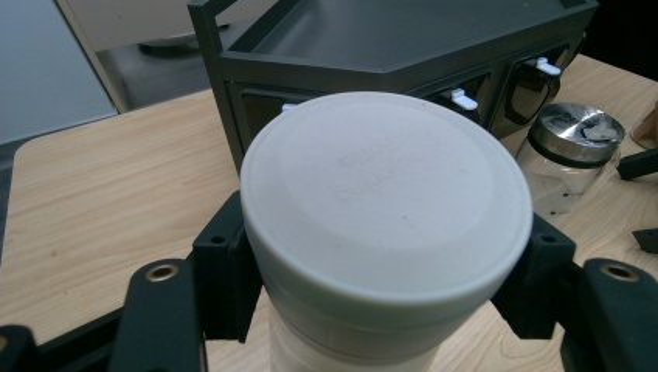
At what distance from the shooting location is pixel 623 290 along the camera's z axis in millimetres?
60

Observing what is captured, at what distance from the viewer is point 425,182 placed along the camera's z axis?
0.229 ft

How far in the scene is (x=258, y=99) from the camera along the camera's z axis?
0.276 meters

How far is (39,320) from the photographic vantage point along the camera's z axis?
0.268m

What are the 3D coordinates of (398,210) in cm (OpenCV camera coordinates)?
(1.3, 0.5, 6.5)

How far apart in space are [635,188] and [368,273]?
434mm

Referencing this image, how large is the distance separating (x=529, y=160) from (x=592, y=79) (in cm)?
37.5

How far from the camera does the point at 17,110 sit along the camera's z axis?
1.194 metres

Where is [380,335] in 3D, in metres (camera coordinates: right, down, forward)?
(0.009, 0.027, 0.061)

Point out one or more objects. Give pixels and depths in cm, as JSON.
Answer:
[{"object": "tray", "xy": [349, 75], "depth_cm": 24.6}, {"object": "silver-lidded jar", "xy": [578, 135], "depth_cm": 24.9}]

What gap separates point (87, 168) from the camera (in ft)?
1.277

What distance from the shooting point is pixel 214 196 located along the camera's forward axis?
0.356 metres

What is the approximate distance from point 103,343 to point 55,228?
13.70 inches

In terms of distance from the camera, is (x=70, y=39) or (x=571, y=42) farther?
(x=70, y=39)

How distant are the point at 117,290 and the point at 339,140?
0.292m

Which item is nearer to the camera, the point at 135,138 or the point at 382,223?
the point at 382,223

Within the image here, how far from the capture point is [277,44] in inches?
13.33

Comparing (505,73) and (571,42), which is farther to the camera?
(571,42)
